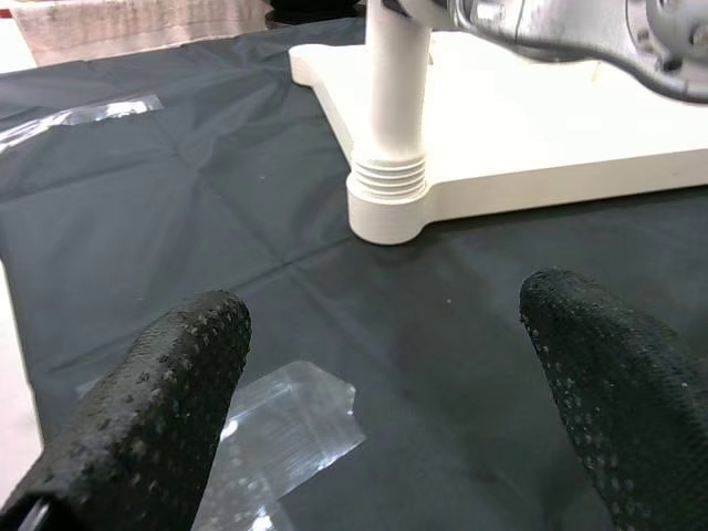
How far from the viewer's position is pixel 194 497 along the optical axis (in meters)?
0.073

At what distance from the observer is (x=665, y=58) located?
0.434 ft

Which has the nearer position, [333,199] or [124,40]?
[333,199]

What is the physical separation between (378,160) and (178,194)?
0.537ft

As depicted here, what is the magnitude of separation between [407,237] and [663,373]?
233mm

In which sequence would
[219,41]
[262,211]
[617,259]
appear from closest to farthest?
1. [617,259]
2. [262,211]
3. [219,41]

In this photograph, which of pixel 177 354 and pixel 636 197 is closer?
pixel 177 354

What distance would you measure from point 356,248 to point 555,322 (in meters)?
0.209

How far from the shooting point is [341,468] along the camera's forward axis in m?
0.180

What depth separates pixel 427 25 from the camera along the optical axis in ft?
0.697

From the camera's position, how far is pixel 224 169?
0.369 metres

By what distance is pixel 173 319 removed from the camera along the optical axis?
3.12 inches

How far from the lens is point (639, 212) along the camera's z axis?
1.047 ft

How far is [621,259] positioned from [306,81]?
0.371 m

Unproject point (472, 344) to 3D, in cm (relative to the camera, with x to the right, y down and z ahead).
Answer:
(5.6, 4.1, 23.0)

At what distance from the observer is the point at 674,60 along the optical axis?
0.429 ft

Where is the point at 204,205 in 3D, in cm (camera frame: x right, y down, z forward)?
(-11.6, -4.3, 32.8)

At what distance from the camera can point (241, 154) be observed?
0.389 m

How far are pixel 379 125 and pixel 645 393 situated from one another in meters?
0.227

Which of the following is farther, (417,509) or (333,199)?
(333,199)

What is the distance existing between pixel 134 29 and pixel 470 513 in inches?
49.99

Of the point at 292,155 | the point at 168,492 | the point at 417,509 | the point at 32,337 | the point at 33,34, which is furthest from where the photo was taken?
the point at 33,34

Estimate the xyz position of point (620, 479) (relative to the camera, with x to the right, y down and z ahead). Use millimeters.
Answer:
(40, 34, 71)
